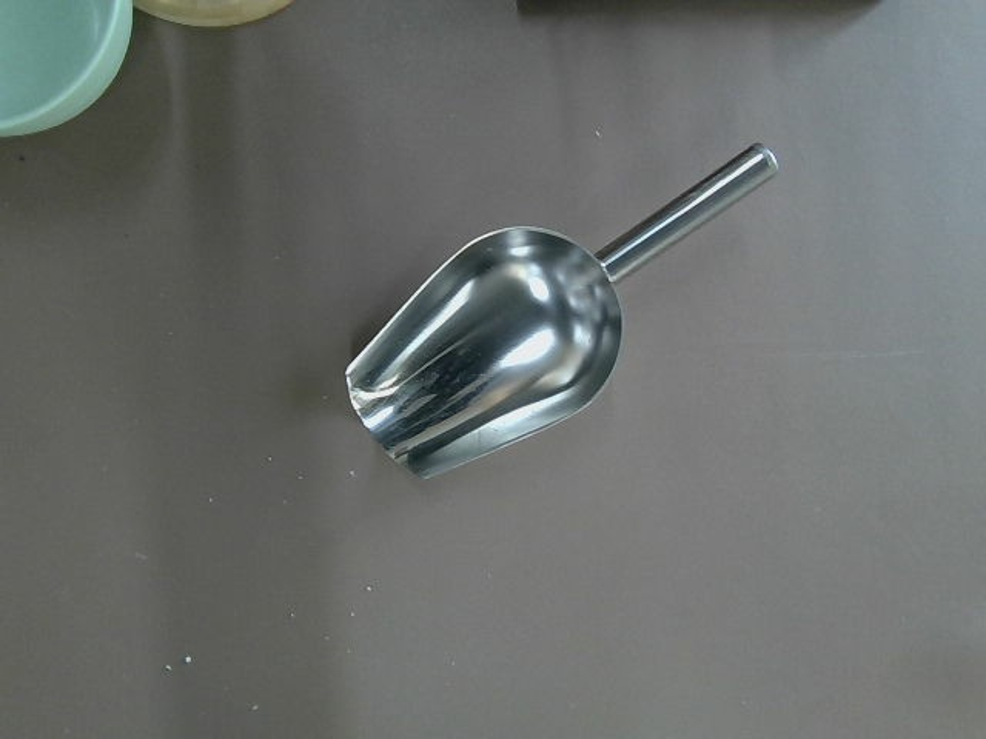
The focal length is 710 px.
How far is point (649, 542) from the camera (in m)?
0.392
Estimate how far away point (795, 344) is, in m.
0.394
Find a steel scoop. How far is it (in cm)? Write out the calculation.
Pixel: (493, 351)
Edges: (504, 228), (620, 343)
Span in the image = sqrt((620 - 504)^2 + (343 - 228)^2) = 163 px
Actual span: about 7.8 cm
Depth = focal length * actual span / span in the image = 710 * 7.8 / 163 = 34.0 cm
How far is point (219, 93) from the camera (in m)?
0.369
